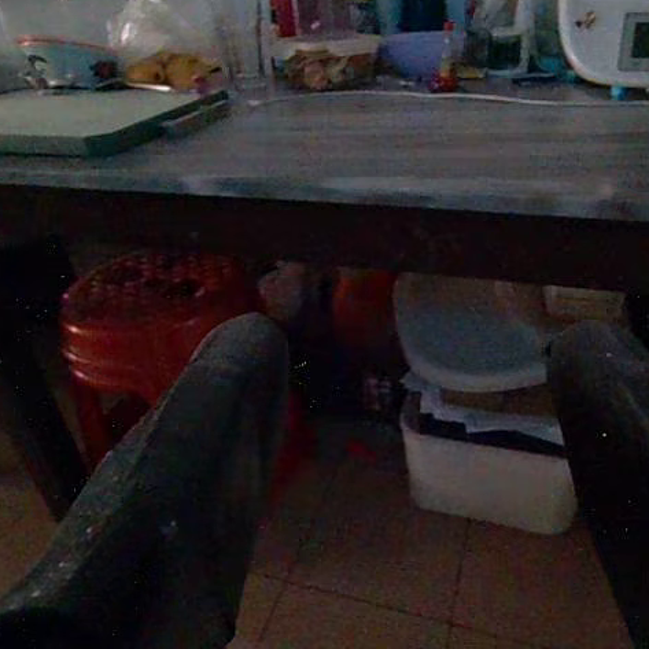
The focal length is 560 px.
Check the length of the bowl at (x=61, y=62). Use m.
0.125 m.
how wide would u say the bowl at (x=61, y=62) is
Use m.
Somewhere near 0.061 m.
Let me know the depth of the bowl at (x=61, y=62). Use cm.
Roughly 77.6 cm from the viewpoint.
